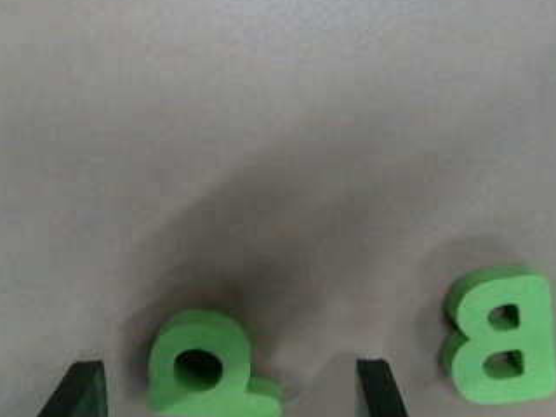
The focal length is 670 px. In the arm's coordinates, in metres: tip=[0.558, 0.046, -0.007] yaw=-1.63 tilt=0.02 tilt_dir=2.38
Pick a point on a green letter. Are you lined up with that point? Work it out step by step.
Green letter: at (207, 367)
Where the gripper would land: (230, 388)
Offset right in the picture: about -0.005 m
Offset up in the picture: about 0.006 m
Picture right, in the arm's axes = (cos(yaw), sin(yaw)) = (cos(-1.63), sin(-1.63)) = (-0.059, -0.998)
Picture up, in the arm's axes = (-sin(yaw), cos(yaw)) = (0.998, -0.059)
Move = offset right * picture right + offset up * picture up = -0.005 * (-0.059, -0.998) + 0.006 * (0.998, -0.059) = (0.006, 0.005) m
Target = tip + move = (0.558, 0.046) + (0.006, 0.005) = (0.564, 0.051) m
Length of the move = sqrt(0.006^2 + 0.005^2) = 0.008 m
Lined up (within 0.02 m)? 0.008 < 0.02, so yes
